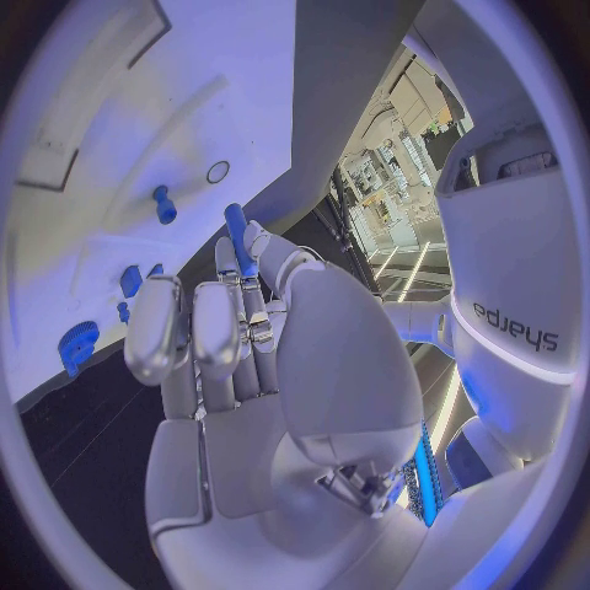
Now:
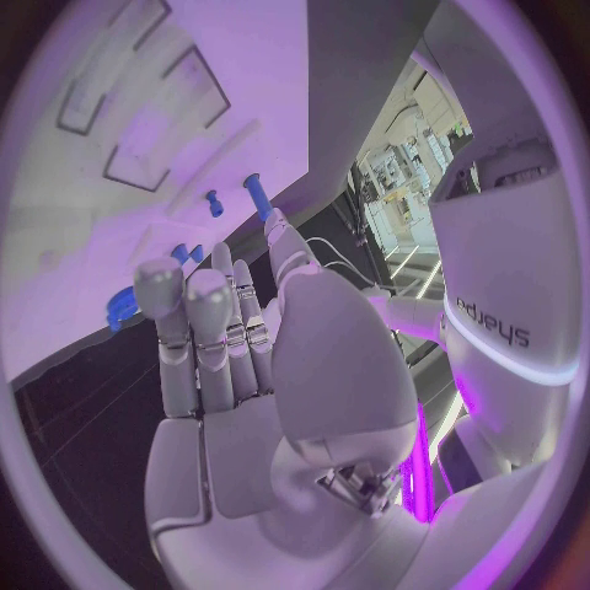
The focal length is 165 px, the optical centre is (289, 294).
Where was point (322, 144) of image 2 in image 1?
[308, 131]
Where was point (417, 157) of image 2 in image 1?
[393, 160]
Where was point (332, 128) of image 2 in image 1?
[320, 110]
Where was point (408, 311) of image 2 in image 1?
[403, 314]
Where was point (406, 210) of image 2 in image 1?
[385, 213]
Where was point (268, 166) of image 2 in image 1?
[241, 153]
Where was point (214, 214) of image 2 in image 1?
[163, 219]
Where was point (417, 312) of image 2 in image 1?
[413, 315]
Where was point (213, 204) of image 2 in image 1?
[161, 205]
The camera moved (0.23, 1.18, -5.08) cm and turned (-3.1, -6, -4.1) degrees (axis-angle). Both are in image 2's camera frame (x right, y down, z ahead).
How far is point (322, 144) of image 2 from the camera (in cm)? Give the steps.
Match in image 1: (308, 131)
Lens distortion: too large to triangulate
Depth ≈ 19.9 cm
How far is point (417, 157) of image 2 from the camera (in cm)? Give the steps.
Match in image 1: (393, 160)
Lens distortion: too large to triangulate
Depth ≈ 214.0 cm
